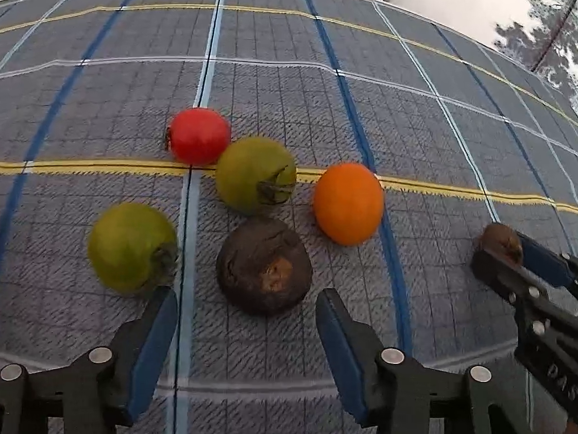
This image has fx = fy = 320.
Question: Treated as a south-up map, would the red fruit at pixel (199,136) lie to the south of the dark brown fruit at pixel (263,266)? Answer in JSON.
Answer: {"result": "yes"}

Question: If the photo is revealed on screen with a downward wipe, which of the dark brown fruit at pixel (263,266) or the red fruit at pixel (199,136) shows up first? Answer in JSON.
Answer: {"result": "the red fruit"}

